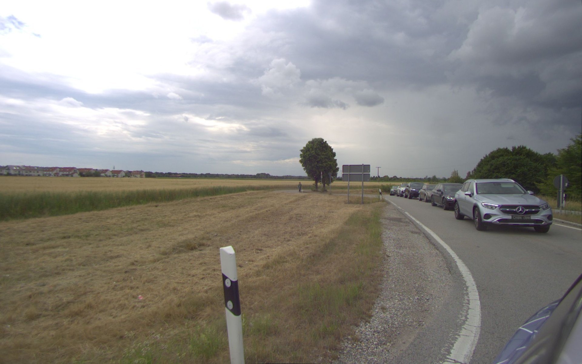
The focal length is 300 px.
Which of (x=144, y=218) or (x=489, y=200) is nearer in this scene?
(x=489, y=200)

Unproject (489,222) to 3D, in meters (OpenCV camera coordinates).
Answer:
(6.23, 1.30, 9.26)

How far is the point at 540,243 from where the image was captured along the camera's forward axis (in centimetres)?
737

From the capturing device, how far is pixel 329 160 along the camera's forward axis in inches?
1875

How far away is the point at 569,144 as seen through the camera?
1066 inches

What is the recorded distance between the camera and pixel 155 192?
21733 millimetres

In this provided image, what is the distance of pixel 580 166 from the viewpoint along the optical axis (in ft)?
89.4

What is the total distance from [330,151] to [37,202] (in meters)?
45.3

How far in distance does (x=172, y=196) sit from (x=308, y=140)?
29.6 meters

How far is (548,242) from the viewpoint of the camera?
24.2 ft

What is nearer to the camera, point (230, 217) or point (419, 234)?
point (419, 234)

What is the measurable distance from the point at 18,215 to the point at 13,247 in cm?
609

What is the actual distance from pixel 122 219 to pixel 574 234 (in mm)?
14827

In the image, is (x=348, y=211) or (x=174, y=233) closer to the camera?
(x=174, y=233)

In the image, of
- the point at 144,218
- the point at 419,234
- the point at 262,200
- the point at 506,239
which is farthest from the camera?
the point at 262,200

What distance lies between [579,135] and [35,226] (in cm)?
3914

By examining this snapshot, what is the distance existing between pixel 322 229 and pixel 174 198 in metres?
16.4

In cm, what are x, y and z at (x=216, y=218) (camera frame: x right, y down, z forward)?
(-306, 165, 1302)

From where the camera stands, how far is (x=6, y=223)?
1017cm

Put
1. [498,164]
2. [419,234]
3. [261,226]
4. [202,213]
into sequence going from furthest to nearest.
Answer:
1. [498,164]
2. [202,213]
3. [261,226]
4. [419,234]

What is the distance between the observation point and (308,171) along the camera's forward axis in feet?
158

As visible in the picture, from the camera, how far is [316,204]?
21.2m

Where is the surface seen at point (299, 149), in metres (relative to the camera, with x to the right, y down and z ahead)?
(2.00, -4.40, 47.20)
